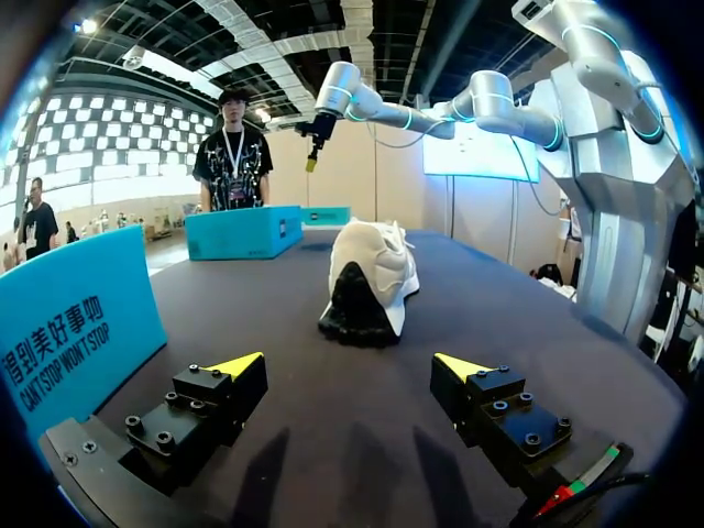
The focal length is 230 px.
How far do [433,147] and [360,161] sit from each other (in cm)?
83.2

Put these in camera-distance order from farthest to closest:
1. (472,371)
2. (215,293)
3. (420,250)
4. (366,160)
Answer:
(366,160) > (420,250) > (215,293) > (472,371)

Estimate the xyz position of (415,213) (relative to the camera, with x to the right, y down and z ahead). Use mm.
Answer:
(685, -582, 2325)

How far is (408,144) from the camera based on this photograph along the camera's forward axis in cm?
206.1

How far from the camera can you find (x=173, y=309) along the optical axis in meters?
0.29

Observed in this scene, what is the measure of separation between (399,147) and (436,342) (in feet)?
7.73

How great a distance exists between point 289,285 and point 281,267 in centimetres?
12.5

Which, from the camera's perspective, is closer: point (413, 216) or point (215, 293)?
point (215, 293)

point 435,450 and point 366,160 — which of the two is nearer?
point 435,450

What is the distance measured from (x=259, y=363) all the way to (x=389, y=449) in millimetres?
98

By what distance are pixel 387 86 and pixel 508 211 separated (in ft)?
17.72

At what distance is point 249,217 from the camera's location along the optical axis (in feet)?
1.86

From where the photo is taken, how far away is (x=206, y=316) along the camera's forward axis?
282mm

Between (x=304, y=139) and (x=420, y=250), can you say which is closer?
(x=420, y=250)

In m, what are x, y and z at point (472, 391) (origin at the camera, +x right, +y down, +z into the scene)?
(0.044, 0.044, 0.067)

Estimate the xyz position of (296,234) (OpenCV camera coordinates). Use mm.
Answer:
(-198, -129, 843)

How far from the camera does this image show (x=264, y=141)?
3.994 ft

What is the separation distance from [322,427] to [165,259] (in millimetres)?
4798

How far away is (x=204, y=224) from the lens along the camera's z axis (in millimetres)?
576

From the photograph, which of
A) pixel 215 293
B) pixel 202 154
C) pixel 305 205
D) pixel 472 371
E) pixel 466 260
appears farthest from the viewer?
pixel 305 205

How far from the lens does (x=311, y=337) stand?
25.0 cm

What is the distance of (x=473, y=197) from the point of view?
7.043ft

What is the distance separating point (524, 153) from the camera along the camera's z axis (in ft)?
4.24
